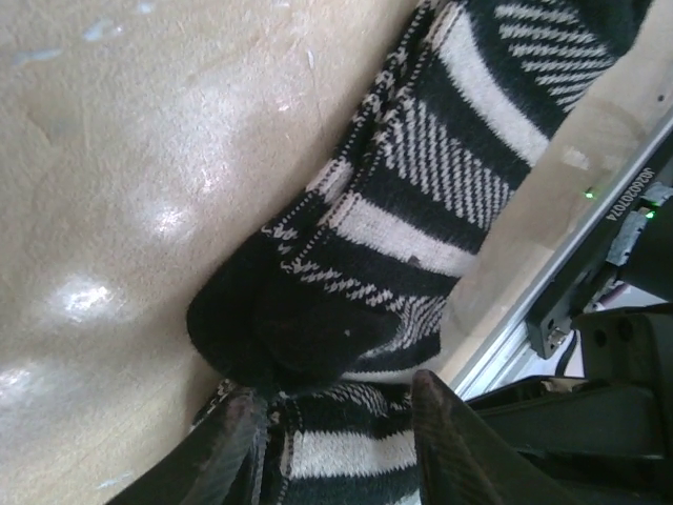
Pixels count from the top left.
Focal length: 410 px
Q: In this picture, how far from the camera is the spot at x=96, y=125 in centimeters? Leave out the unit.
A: 6.7
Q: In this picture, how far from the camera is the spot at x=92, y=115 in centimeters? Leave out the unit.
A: 6.6
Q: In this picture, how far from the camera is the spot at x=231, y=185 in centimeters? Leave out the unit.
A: 8.7
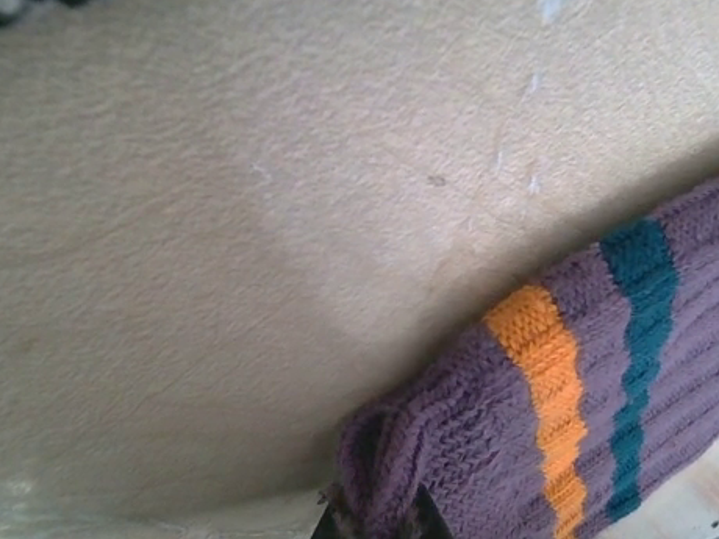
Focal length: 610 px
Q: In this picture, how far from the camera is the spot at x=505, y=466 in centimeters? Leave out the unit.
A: 9.7
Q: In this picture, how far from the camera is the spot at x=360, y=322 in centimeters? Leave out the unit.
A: 7.9
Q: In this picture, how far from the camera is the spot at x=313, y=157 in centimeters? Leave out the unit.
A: 6.1
